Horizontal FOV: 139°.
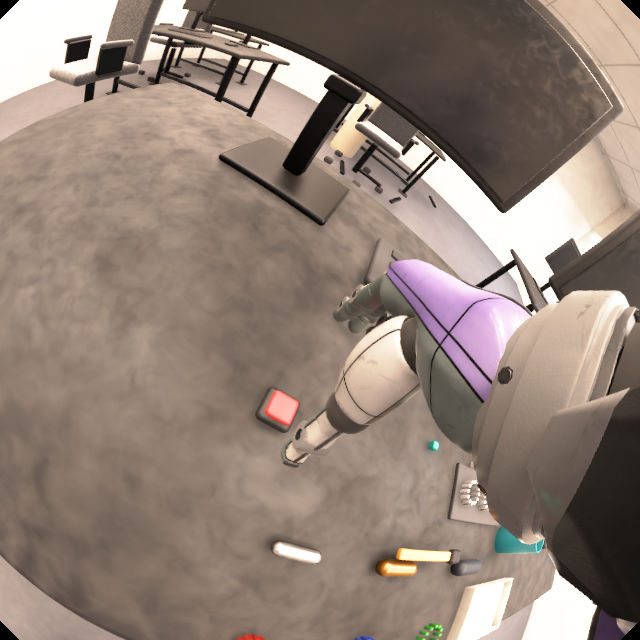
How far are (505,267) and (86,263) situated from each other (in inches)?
102.19

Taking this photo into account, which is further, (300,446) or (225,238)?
(225,238)

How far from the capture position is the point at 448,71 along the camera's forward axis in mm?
219

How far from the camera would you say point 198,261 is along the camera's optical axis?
0.267 metres

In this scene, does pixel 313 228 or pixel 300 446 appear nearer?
pixel 300 446

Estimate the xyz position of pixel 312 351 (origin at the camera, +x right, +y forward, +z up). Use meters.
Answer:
(-0.008, 0.291, -0.035)

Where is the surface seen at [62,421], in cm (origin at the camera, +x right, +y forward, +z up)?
(-20.7, 12.9, -8.2)

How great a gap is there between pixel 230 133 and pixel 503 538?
3.094ft

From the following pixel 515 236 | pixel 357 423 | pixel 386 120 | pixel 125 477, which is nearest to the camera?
pixel 357 423

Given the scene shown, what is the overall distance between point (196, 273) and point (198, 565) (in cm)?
28.1

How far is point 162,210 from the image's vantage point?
0.269 m

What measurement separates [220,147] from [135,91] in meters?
0.361

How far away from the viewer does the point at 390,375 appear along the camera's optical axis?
8.7 cm

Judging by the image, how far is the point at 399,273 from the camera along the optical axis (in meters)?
0.115

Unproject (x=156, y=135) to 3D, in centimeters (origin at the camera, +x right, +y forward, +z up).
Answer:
(-28.7, 32.2, 32.4)

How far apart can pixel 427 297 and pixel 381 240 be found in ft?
1.329

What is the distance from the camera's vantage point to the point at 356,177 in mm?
2482

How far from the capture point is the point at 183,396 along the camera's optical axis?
0.200 meters

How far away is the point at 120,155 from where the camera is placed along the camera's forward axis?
26.6 cm

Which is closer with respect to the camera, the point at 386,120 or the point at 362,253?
the point at 362,253

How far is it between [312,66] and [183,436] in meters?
5.524

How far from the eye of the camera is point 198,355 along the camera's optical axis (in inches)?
8.80

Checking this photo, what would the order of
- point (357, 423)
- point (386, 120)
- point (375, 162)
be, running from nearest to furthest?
point (357, 423) < point (386, 120) < point (375, 162)
